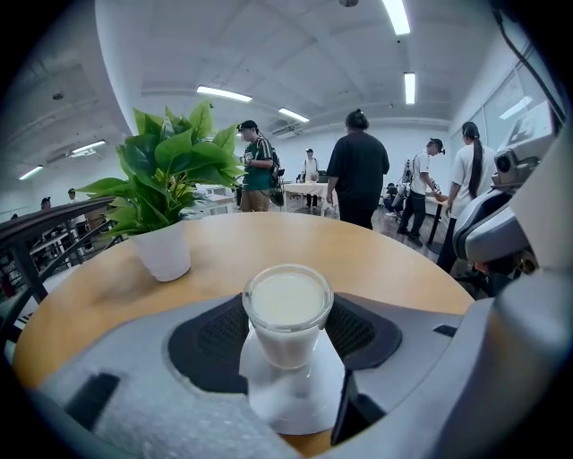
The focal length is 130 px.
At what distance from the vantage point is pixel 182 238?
20.1 centimetres

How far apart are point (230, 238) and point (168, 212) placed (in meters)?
0.201

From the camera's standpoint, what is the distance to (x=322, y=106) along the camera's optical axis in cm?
355.7

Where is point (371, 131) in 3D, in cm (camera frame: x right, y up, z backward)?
(269.6, 308.8, -337.4)

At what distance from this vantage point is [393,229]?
7.772 feet

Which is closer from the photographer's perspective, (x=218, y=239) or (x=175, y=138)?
(x=175, y=138)

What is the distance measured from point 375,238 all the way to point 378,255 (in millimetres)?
97

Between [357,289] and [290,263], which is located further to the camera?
[290,263]

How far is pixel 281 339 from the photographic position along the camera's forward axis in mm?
66

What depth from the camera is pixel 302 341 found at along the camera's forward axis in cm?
6.9

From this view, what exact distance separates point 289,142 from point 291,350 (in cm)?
632.3

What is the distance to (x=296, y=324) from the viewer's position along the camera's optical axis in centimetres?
6.3

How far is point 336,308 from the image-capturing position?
0.071 meters

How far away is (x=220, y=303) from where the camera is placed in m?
0.065

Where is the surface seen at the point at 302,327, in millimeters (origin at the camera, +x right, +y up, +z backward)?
(8, -53, -63)

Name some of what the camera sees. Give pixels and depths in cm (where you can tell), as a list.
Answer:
- cup [287,308]: 7.2 cm
- dish [295,405]

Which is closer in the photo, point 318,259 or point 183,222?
point 183,222

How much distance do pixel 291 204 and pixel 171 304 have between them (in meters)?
4.162
